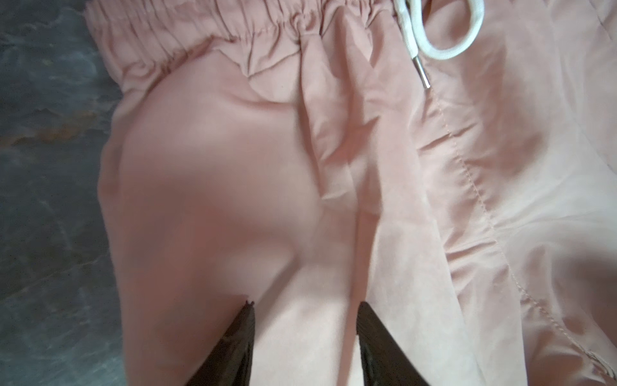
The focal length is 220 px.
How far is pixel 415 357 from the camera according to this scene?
0.10m

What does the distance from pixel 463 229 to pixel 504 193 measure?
3.1 centimetres

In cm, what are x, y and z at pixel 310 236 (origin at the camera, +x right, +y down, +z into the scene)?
(0.2, 2.0, 10.6)

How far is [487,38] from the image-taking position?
0.375 feet

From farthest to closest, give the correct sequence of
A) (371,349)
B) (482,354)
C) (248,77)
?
(482,354)
(248,77)
(371,349)

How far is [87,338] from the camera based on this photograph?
96 mm

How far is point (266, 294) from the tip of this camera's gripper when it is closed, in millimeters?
19

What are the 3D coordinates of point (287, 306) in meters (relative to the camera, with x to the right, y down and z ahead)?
(-0.009, 0.048, 0.098)

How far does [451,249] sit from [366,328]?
10.4cm

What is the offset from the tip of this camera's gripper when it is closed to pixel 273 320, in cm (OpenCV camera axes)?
(-1.3, 0.2, 0.1)

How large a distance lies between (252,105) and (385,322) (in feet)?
0.35

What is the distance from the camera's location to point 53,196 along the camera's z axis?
9.2cm

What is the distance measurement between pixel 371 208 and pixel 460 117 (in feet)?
0.30

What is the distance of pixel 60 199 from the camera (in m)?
0.09

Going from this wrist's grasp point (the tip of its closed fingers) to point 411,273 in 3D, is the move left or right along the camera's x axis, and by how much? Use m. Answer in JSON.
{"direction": "right", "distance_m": 0.049}

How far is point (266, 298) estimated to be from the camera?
0.10 meters

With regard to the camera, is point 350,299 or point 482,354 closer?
point 350,299

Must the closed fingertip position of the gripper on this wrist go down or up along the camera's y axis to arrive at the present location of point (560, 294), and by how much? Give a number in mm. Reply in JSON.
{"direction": "down", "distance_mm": 25}

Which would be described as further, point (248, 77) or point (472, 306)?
point (472, 306)

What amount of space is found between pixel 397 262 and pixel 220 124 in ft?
0.31

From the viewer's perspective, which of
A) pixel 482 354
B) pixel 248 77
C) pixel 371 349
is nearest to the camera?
pixel 371 349

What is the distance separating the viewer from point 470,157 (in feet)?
0.45

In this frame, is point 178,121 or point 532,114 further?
point 532,114

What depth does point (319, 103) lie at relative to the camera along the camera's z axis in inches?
3.99

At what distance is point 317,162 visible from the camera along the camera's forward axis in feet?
0.35

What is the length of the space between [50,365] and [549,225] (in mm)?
289

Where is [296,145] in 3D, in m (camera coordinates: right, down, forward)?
(-0.005, -0.021, 0.105)
